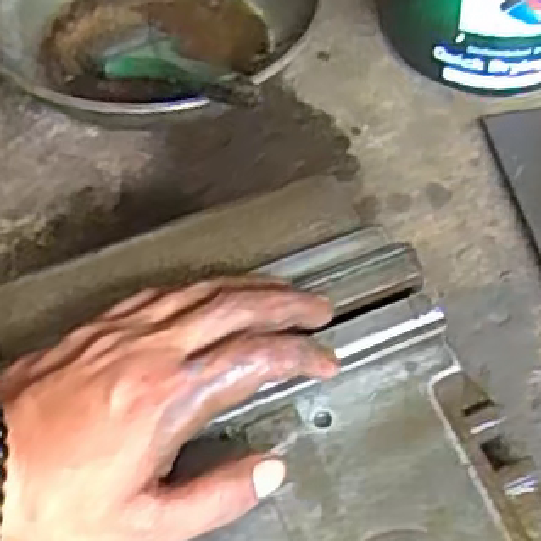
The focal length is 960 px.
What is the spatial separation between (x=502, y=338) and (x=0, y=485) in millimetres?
319

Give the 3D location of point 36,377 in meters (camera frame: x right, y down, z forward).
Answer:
(-0.089, 0.040, 0.381)

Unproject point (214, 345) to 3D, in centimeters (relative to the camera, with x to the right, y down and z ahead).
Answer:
(-2.1, 2.8, 37.8)

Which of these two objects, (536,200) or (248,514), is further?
(536,200)

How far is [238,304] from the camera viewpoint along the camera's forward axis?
1.277 feet

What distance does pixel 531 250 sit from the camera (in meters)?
0.60

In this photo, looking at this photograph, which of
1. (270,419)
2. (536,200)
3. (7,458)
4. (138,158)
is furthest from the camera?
(138,158)

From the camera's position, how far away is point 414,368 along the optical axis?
16.22 inches

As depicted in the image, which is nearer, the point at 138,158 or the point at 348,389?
the point at 348,389

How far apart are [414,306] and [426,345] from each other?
0.061 feet

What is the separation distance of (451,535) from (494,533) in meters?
0.02

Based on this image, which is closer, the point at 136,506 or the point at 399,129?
the point at 136,506

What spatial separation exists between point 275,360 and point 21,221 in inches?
13.08

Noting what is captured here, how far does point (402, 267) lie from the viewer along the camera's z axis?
436 millimetres

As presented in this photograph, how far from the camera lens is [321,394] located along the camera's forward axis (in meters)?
0.41

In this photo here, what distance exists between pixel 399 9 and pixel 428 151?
0.11 m

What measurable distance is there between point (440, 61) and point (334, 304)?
29.0 cm

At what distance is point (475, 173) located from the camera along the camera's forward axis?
2.088 feet

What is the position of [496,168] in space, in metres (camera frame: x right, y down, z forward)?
(0.152, -0.068, 0.636)

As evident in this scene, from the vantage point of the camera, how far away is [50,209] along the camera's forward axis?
65.5cm

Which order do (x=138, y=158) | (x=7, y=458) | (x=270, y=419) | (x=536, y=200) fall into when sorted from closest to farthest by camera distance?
(x=7, y=458) < (x=270, y=419) < (x=536, y=200) < (x=138, y=158)

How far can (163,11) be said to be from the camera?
2.480 ft

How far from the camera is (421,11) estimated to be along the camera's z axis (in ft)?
2.11
